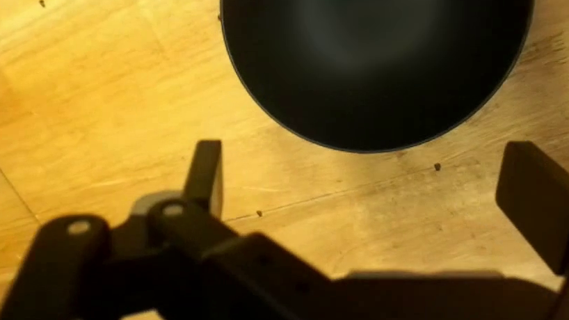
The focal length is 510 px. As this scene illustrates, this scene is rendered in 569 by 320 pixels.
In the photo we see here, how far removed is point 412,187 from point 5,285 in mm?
445

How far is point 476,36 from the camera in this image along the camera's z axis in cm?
31.0

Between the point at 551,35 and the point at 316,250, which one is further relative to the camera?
the point at 316,250

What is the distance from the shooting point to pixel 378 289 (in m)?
0.093

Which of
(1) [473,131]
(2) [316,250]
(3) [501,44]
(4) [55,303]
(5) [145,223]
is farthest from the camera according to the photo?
(2) [316,250]

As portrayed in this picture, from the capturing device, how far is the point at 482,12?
30.3 centimetres

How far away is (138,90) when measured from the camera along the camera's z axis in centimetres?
42.0

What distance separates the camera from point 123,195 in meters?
0.470

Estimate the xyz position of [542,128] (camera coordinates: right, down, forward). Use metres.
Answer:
(0.183, -0.023, 0.367)

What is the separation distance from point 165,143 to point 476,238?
26.6 centimetres

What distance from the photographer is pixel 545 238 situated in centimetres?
14.0

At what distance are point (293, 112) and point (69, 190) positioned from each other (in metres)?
0.269

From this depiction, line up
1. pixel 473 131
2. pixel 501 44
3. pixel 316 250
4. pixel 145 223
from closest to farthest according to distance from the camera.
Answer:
pixel 145 223
pixel 501 44
pixel 473 131
pixel 316 250

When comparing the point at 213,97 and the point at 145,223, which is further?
the point at 213,97

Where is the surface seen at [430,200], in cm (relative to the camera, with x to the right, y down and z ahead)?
(11.5, 3.1, 40.8)

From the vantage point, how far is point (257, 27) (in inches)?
12.59

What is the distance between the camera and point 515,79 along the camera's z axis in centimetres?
35.5

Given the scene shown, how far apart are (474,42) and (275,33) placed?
12.5 centimetres

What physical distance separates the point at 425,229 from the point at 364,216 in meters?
0.050

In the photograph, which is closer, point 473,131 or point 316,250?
point 473,131

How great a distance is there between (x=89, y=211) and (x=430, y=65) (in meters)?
0.339

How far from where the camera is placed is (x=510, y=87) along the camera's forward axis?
1.175ft

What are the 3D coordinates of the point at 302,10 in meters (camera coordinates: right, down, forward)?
(0.012, -0.102, 0.345)
